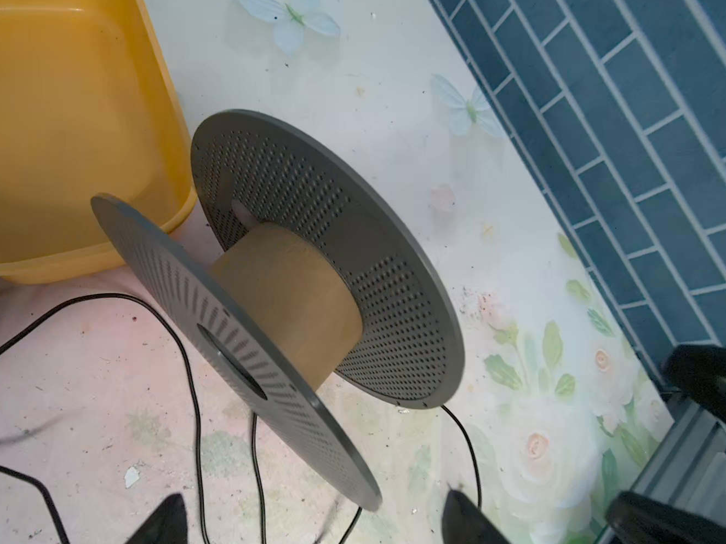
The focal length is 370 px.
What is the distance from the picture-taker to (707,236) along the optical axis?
48.2cm

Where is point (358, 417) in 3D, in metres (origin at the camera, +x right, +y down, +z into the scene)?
(-0.006, 0.122, 0.323)

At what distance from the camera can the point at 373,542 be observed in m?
0.30

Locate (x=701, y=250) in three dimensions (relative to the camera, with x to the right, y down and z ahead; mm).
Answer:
(385, -20, 490)

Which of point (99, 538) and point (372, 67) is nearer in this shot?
point (99, 538)

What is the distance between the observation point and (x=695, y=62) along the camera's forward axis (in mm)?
437

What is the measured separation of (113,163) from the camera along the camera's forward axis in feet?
0.93

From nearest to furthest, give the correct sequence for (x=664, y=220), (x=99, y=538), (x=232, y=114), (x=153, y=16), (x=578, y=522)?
(x=232, y=114), (x=99, y=538), (x=153, y=16), (x=578, y=522), (x=664, y=220)

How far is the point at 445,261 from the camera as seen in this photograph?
1.378 feet

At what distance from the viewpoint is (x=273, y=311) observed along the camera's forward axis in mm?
168

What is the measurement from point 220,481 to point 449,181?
1.234ft

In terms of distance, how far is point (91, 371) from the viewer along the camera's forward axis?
23.9 centimetres

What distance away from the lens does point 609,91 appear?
19.52 inches

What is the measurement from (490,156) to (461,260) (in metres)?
0.15

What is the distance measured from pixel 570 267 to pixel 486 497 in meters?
0.29

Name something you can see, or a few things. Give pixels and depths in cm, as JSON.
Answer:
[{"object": "spool", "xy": [289, 307], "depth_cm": 17.1}]

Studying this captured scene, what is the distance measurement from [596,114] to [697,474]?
1.411ft
